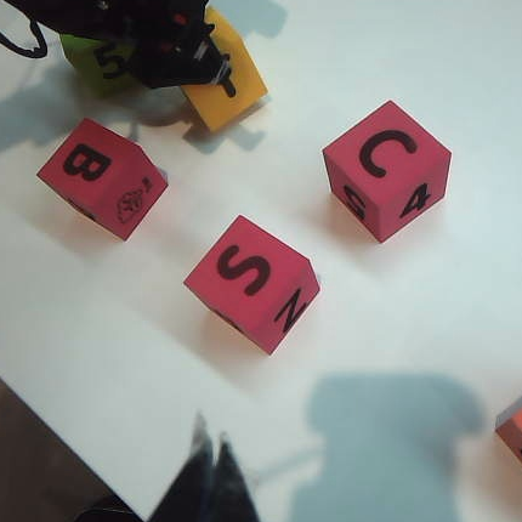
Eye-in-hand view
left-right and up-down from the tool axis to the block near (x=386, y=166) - Right 71 millimeters, then down 43 millimeters.
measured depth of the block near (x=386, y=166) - 305 millimeters.
